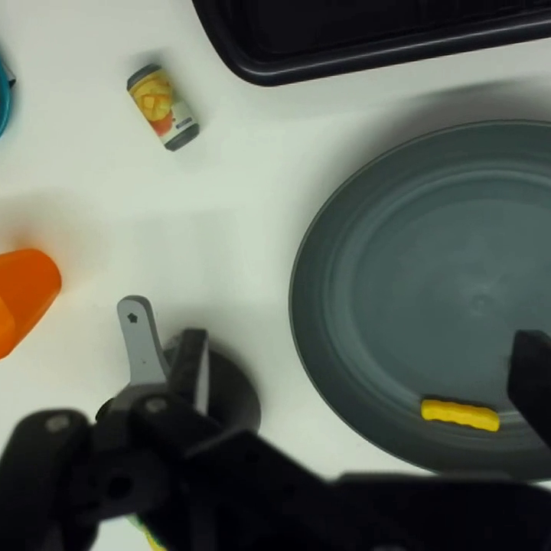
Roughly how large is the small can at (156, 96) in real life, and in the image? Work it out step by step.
True span ≈ 5.5 cm
Edges: (139, 70), (186, 142)
Apparent span = √((186 − 139)² + (142 − 70)²) = 86 px
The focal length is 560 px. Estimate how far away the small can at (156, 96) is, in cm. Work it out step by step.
Distance = focal length × true span / apparent span = 560 × 5.5 / 86 = 35.8 cm
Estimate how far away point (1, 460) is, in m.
0.099
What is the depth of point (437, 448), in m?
0.407
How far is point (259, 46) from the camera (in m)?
0.348
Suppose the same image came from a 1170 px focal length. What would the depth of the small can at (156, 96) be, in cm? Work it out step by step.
Distance = focal length × true span / apparent span = 1170 × 5.5 / 86 = 74.8 cm
